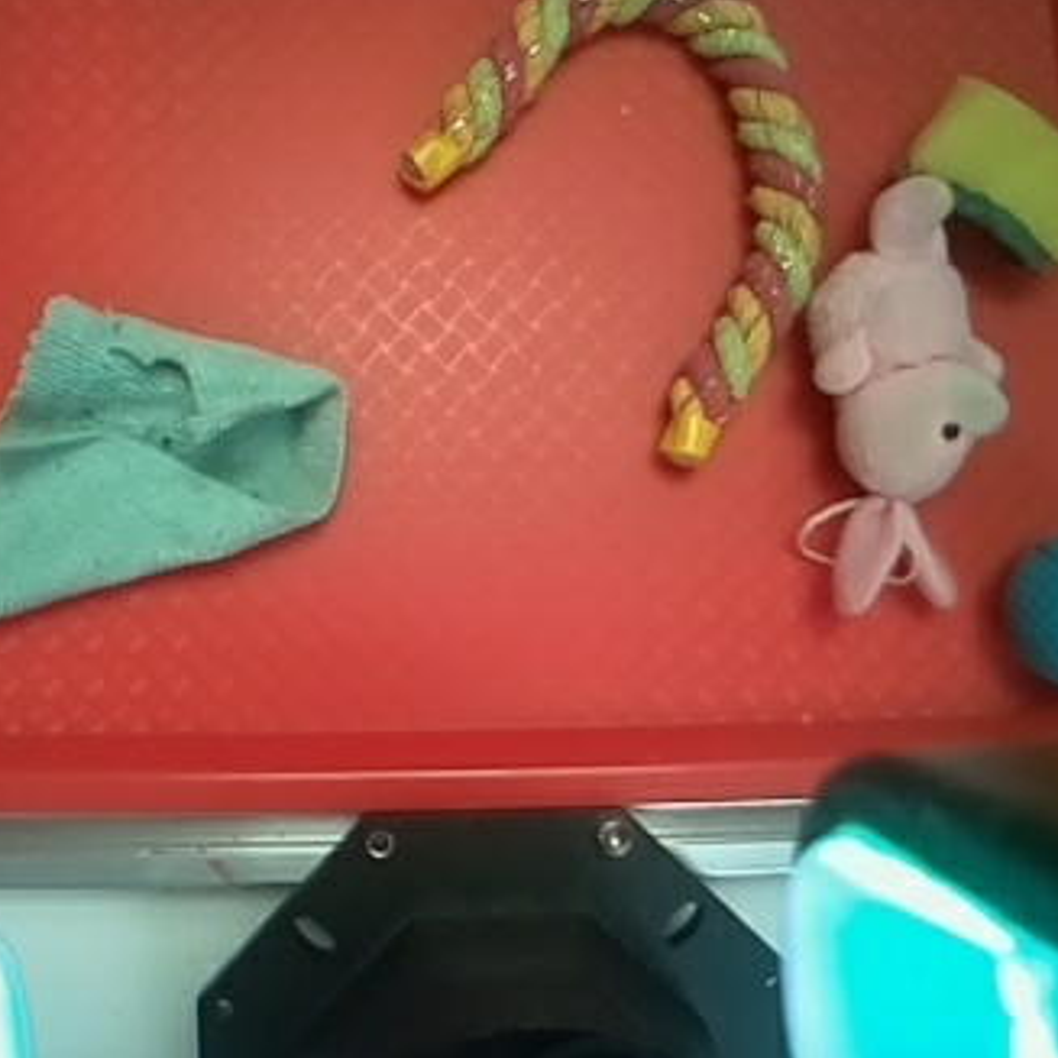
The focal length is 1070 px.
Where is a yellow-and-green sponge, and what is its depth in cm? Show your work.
Location: (1014, 173)
Edge pixels: (978, 226), (1056, 126)
Span in the image = √((1056 - 978)² + (226 - 126)²) = 127 px
Real span ≈ 3.4 cm
Depth = focal length × real span / span in the image = 1070 × 3.4 / 127 = 28.6 cm
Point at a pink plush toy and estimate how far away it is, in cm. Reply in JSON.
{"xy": [901, 380], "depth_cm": 27.1}
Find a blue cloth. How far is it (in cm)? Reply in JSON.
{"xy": [143, 461], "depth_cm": 28.1}
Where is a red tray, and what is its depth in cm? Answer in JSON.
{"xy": [406, 723], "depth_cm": 29.1}
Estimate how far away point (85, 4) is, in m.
0.303
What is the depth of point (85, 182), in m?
0.299
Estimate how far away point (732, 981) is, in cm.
26.5
